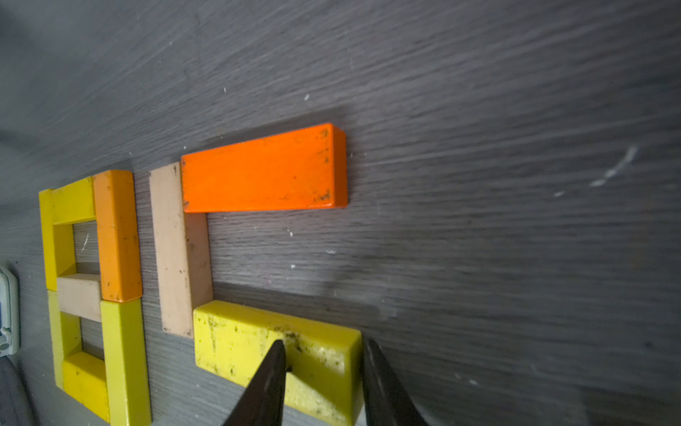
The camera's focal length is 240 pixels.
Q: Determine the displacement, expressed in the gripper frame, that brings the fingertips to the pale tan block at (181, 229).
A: 8.3 centimetres left, 2.2 centimetres up, 5.1 centimetres forward.
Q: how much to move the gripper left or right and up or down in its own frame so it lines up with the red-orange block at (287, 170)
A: 1.8 centimetres left, 6.0 centimetres up.
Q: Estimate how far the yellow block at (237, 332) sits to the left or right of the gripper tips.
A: 4.2 centimetres left.
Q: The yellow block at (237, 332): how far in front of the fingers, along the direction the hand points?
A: About 1.2 centimetres.
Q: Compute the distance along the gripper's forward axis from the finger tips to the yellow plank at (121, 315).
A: About 5.8 centimetres.
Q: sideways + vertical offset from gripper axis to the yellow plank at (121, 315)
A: 15.0 centimetres left, 4.8 centimetres down.
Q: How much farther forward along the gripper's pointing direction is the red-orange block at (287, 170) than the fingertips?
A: About 3.0 centimetres.
